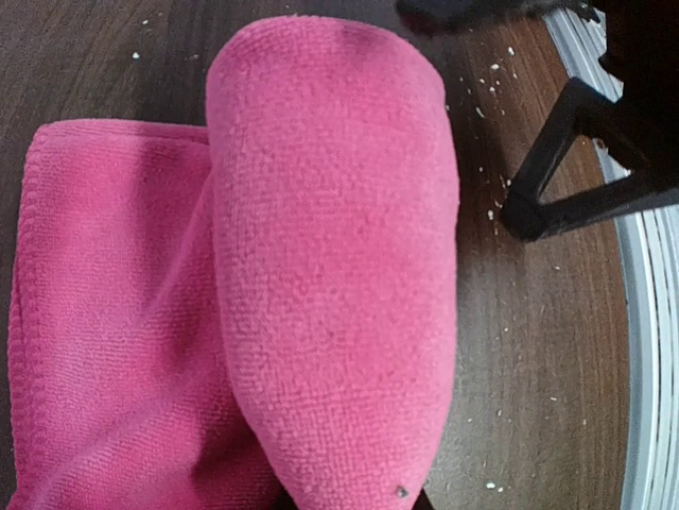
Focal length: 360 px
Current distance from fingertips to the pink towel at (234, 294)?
6 cm
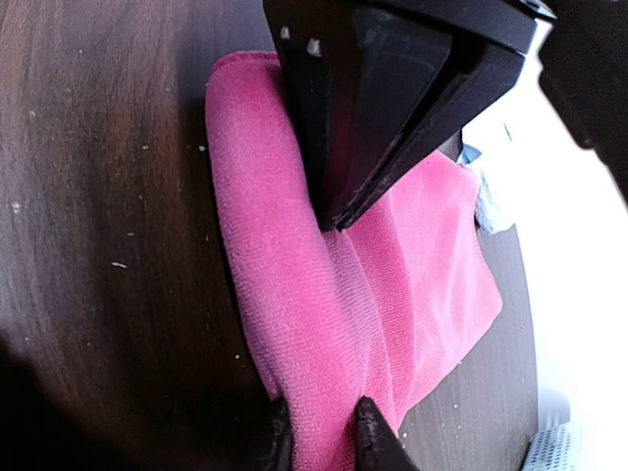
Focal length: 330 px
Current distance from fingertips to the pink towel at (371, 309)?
4 cm
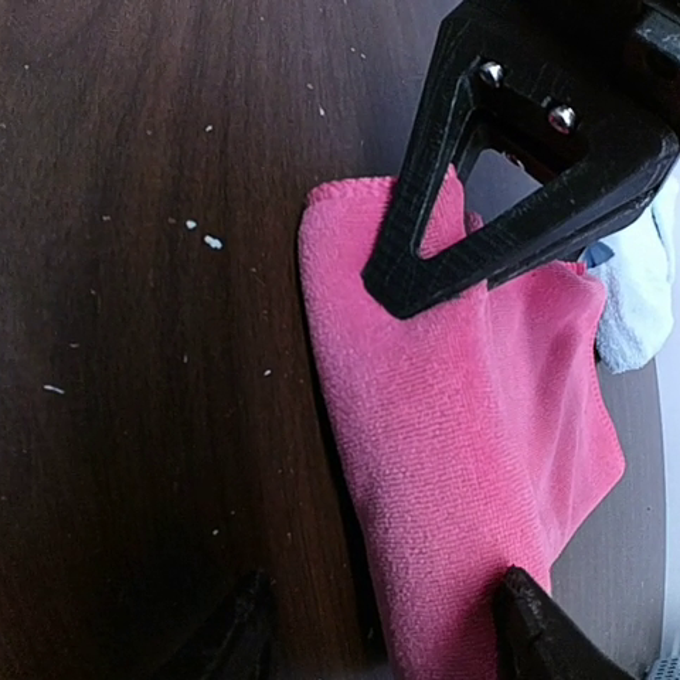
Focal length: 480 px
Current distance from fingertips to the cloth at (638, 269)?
33 cm
